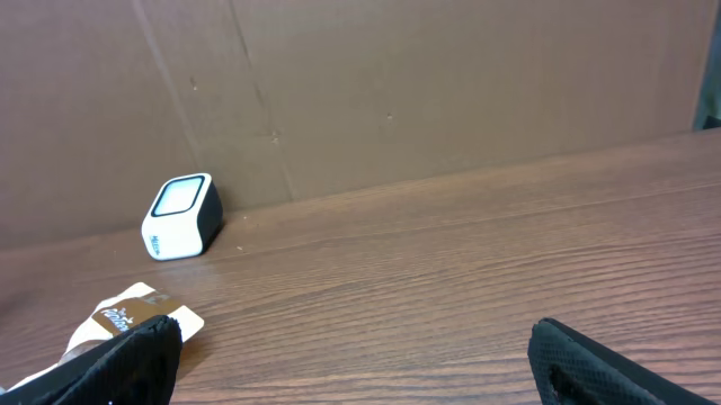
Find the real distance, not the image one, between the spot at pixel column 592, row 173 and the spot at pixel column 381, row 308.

38.2cm

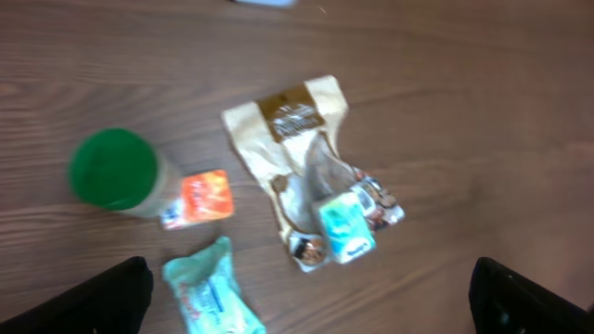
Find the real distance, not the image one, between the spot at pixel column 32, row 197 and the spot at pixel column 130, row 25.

20.7cm

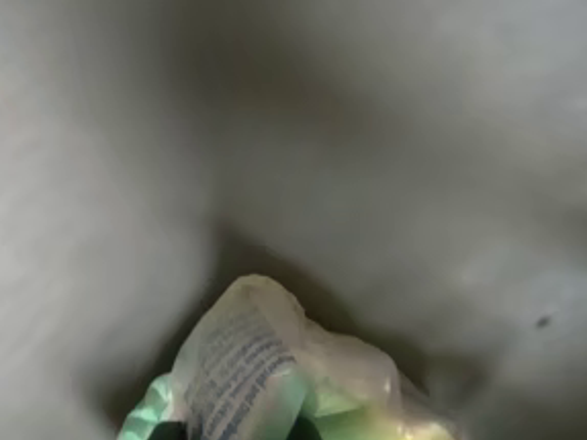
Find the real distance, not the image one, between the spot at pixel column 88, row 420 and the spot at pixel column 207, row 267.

4.0cm

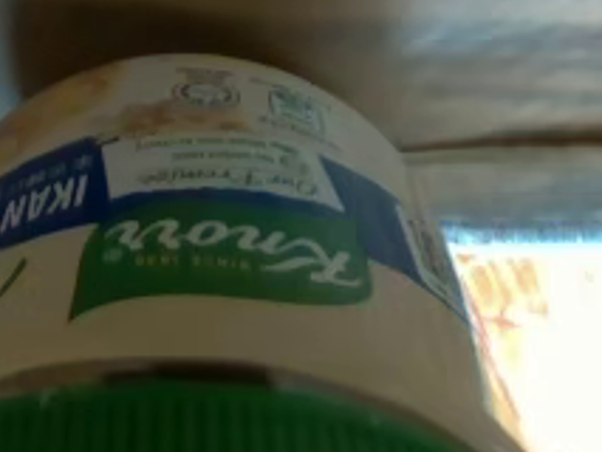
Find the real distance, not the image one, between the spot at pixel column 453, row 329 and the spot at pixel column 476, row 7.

5.9cm

